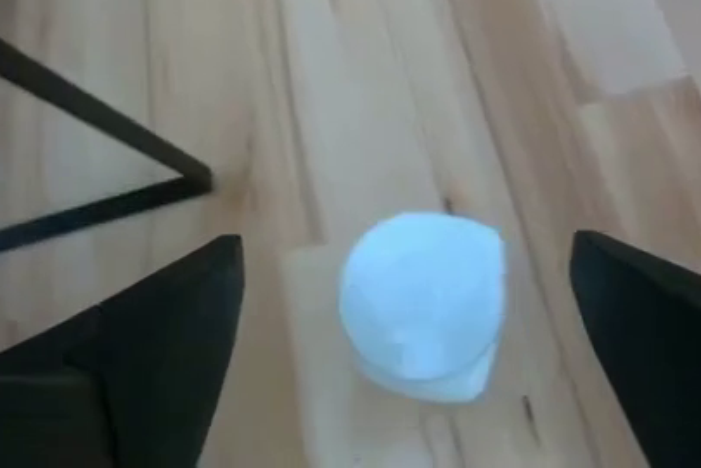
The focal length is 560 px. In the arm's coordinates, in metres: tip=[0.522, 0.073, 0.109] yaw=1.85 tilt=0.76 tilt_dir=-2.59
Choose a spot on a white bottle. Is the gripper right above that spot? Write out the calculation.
White bottle: pixel (423, 304)
Spot straight below the gripper: (422, 278)
Gap right in the picture: about -0.001 m
Gap up in the picture: about -0.006 m
Picture right, in the arm's axes = (cos(yaw), sin(yaw)) = (cos(1.85), sin(1.85)) = (-0.276, 0.961)
Picture up, in the arm's axes = (-sin(yaw), cos(yaw)) = (-0.961, -0.276)
Move = gap right * picture right + gap up * picture up = -0.001 * (-0.276, 0.961) + (-0.006) * (-0.961, -0.276) = (0.006, 0.001) m
Goal = tip + move = (0.522, 0.073) + (0.006, 0.001) = (0.528, 0.074) m
Distance to move = sqrt(0.006^2 + 0.001^2) = 0.006 m
Lined up (within 0.02 m)? 0.006 < 0.02, so yes
